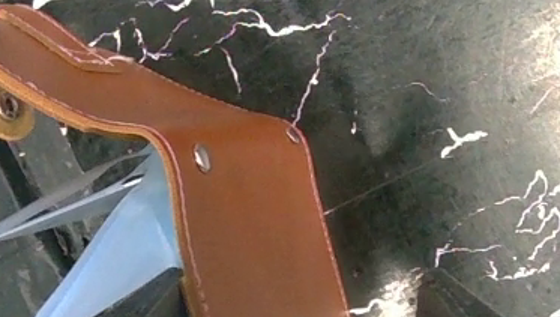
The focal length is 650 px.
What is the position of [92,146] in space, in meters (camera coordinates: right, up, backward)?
(-0.072, 0.004, -0.254)

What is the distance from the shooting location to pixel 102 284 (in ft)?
0.45

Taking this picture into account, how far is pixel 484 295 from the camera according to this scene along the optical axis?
0.22 metres

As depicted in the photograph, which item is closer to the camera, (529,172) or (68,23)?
(529,172)

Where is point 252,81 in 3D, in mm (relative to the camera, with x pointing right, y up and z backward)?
(-9, 27, -233)

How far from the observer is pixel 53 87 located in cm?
14.8

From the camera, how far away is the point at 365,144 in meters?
0.22

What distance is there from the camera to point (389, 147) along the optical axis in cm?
22.2

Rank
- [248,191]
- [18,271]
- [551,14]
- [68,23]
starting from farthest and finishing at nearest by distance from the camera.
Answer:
1. [18,271]
2. [68,23]
3. [551,14]
4. [248,191]

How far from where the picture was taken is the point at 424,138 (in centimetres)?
21.8

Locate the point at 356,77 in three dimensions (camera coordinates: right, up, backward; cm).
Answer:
(2.6, 2.7, -22.3)

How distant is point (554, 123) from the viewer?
206mm

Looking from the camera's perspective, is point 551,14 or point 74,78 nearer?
point 74,78

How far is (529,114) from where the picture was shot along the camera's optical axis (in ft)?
0.68

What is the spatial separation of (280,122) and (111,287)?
9.8 centimetres

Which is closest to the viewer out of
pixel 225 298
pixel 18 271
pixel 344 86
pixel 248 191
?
pixel 225 298

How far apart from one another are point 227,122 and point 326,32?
0.07 metres

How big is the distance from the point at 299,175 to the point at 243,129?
0.04 metres

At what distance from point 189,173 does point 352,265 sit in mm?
104

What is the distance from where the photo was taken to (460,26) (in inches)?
8.34

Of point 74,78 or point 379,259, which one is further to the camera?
point 379,259

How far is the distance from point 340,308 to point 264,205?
60 mm

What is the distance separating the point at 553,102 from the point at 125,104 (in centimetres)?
13.4
